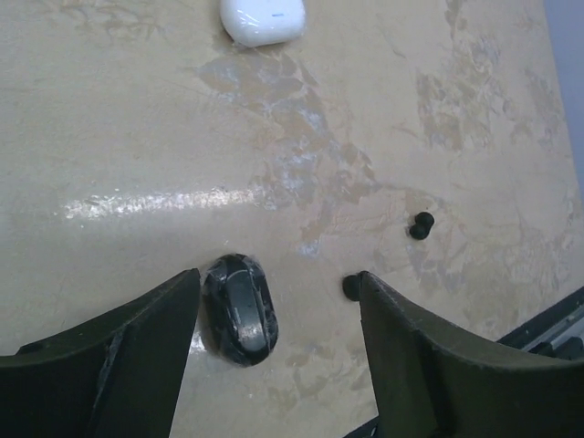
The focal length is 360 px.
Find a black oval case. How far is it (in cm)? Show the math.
Position in the image: (235, 305)
Edge pixels: (224, 255), (255, 363)
Apparent size = sqrt((255 - 224)^2 + (363 - 255)^2) = 112 px
True size: about 6.4 cm
Distance from the camera = focal length * true size / apparent size = 360 * 6.4 / 112 = 20.6 cm
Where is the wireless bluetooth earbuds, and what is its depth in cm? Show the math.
Position in the image: (422, 225)
Edge pixels: (415, 238), (427, 213)
Apparent size = sqrt((427 - 415)^2 + (238 - 213)^2) = 28 px
True size: about 2.6 cm
Distance from the camera = focal length * true size / apparent size = 360 * 2.6 / 28 = 33.4 cm
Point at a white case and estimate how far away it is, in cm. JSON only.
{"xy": [264, 17], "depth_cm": 23.6}
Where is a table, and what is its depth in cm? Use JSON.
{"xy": [110, 110], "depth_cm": 19.8}
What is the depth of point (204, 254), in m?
0.218
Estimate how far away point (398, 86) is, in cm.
34.3
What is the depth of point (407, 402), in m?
0.085
